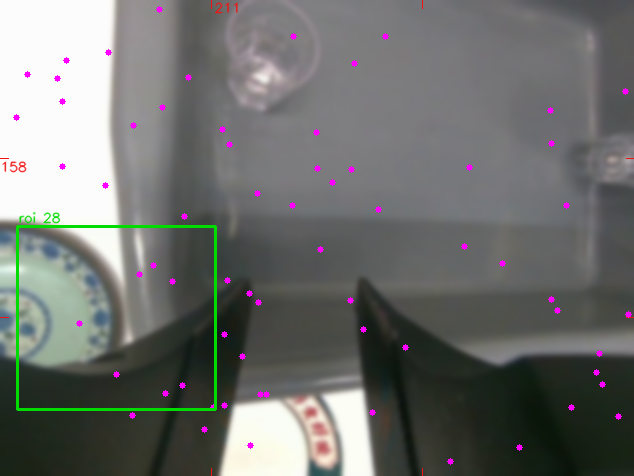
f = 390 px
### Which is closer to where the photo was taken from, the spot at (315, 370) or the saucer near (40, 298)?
The spot at (315, 370)

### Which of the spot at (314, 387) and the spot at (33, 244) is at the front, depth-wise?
The spot at (314, 387)

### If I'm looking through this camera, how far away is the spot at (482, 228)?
40 cm

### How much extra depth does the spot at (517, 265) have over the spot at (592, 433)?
39 cm

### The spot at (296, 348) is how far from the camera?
21 cm

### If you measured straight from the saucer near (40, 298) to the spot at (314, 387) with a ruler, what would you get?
22 cm

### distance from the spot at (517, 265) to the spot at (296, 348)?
31 cm

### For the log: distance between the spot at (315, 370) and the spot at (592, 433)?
18 cm

